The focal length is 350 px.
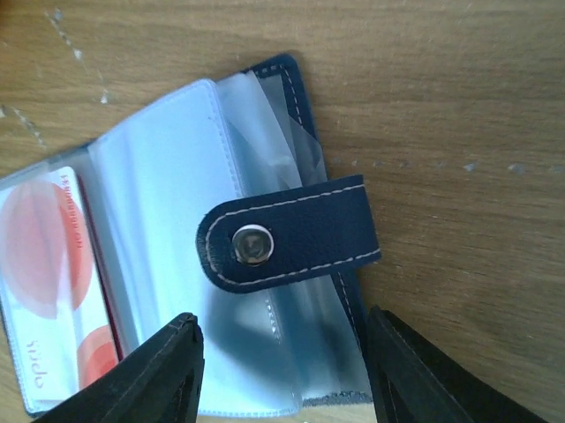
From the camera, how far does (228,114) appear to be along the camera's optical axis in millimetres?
93

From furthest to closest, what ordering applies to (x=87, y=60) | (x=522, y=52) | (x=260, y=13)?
(x=87, y=60), (x=260, y=13), (x=522, y=52)

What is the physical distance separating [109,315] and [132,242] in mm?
30

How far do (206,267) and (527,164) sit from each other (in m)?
0.081

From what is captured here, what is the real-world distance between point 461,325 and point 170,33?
127 mm

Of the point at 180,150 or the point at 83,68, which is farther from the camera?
the point at 83,68

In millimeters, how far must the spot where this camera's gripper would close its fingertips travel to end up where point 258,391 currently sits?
20

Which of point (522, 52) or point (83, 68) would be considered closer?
point (522, 52)

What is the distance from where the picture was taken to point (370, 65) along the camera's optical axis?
0.094m

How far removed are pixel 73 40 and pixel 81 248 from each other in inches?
3.12

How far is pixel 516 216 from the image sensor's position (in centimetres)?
8.5

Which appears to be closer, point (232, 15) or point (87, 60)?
point (232, 15)

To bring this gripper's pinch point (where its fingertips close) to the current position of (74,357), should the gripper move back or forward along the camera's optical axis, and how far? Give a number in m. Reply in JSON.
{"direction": "forward", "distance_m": 0.032}

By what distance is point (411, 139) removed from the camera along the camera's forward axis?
9.2 centimetres

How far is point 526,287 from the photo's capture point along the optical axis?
0.282 feet

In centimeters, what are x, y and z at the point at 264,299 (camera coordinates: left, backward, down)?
(0.5, -9.2, 2.3)

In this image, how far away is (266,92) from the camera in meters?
0.095

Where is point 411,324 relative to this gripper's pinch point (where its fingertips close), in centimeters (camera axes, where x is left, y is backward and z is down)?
(-3.5, -0.1, -0.1)

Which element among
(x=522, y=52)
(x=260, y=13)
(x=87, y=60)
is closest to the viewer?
(x=522, y=52)

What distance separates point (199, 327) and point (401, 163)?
7.0cm

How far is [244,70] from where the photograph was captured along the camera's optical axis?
10.6 cm

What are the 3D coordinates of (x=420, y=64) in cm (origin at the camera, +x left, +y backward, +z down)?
(-3.6, -9.0, -3.9)

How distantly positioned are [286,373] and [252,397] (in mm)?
14

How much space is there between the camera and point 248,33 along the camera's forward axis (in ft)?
0.346

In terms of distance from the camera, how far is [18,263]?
13.4 cm

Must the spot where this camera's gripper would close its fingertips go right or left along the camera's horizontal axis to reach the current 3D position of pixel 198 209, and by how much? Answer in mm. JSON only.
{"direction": "left", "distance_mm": 25}

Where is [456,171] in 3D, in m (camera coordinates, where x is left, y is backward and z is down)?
(-0.045, -0.089, -0.011)
